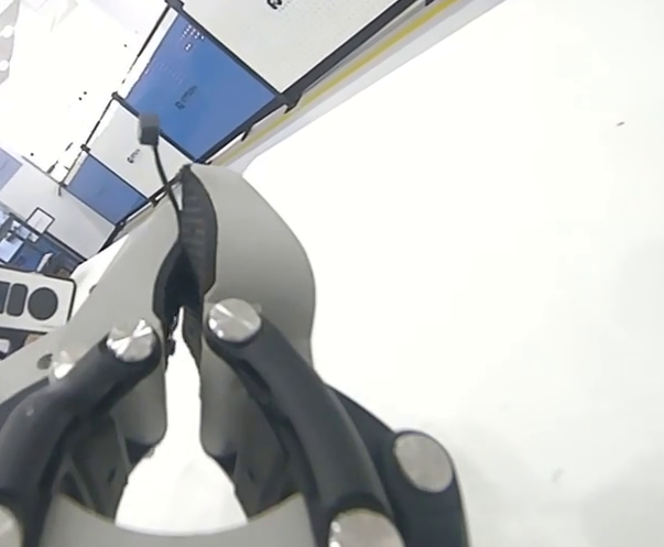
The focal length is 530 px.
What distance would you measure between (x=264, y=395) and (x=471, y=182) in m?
0.292

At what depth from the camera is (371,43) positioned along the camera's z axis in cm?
251.0

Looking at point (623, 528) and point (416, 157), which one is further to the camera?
point (416, 157)

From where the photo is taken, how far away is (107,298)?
0.094m

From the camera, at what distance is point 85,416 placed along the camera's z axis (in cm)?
7.5

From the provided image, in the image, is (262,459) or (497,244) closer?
(262,459)

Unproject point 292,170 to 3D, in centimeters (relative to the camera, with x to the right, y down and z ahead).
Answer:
(-4.8, -12.9, 61.2)

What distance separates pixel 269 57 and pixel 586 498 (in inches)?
114.84

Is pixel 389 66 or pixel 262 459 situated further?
pixel 389 66

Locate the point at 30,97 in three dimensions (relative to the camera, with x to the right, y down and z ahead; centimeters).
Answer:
(-338.8, -202.3, 487.2)

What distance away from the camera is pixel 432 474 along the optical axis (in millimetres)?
81

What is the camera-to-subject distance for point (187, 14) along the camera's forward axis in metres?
2.696

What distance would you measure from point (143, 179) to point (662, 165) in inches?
169.67

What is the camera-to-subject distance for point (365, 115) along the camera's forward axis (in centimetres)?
53.7

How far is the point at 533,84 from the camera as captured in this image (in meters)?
0.360

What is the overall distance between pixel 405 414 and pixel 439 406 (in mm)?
19

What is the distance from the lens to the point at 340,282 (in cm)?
38.8
